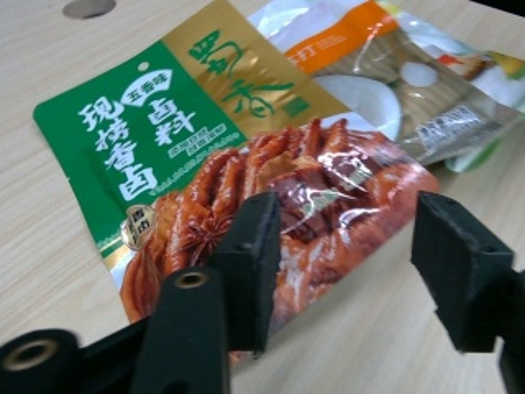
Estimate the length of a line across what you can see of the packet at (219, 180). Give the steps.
Real span ≈ 15.9 cm
Edges: (100, 251), (343, 107)
Span in pixels = √((343 − 100)² + (251 − 107)²) = 282 px
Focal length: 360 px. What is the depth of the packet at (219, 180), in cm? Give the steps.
Depth = focal length × real span ÷ span in pixels = 360 × 15.9 ÷ 282 = 20.3 cm
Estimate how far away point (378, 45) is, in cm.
24.3
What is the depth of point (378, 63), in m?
0.23
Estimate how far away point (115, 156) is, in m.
0.22
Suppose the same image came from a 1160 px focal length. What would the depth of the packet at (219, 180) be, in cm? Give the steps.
Depth = focal length × real span ÷ span in pixels = 1160 × 15.9 ÷ 282 = 65.4 cm
